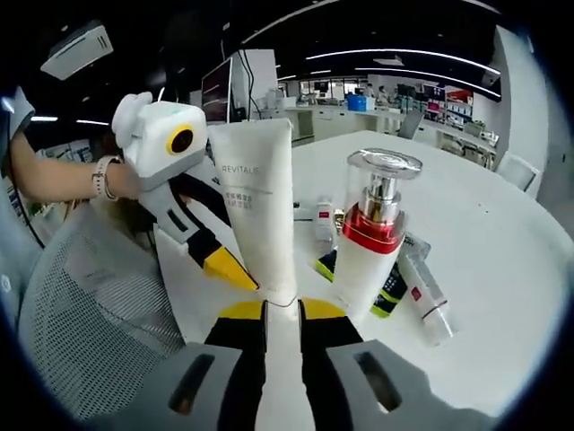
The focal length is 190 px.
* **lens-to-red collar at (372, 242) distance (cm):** 9.8
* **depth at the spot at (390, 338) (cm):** 14.0
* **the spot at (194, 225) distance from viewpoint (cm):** 14.4
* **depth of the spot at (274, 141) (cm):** 8.4
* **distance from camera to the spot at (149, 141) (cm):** 10.5
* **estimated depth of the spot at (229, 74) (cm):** 44.7
